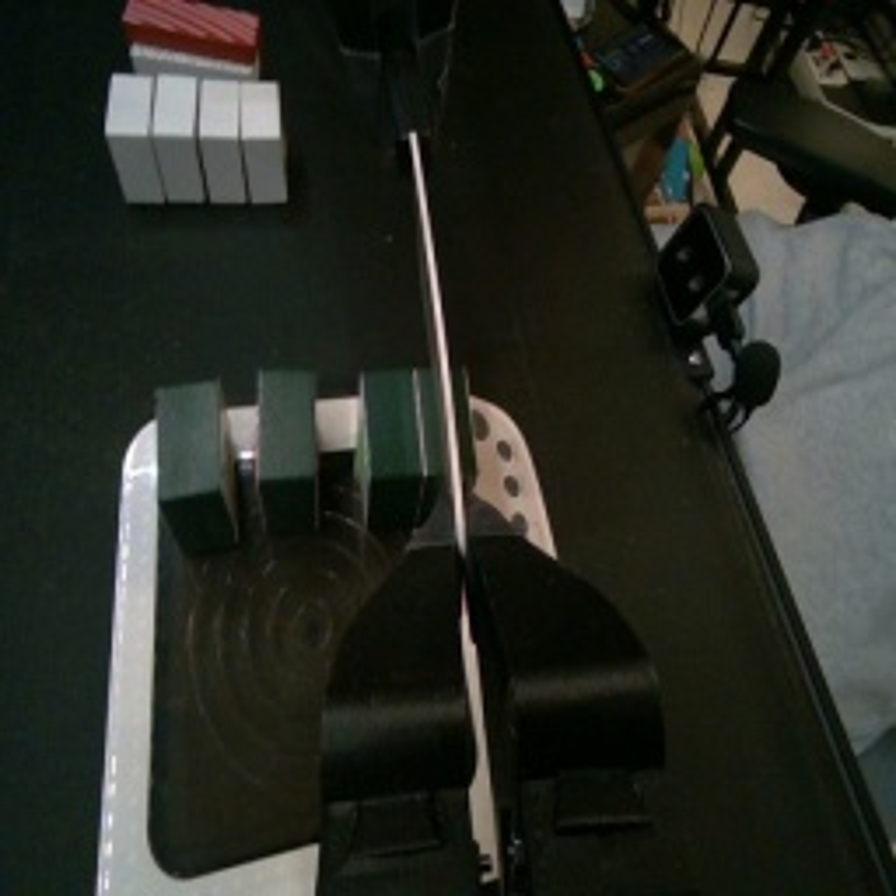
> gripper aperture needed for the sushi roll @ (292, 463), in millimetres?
20 millimetres.
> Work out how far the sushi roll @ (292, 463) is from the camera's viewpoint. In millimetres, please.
197 millimetres.
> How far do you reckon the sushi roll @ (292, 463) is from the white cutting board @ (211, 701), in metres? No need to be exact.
0.07 metres.
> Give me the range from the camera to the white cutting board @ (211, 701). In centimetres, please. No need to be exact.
20 centimetres.
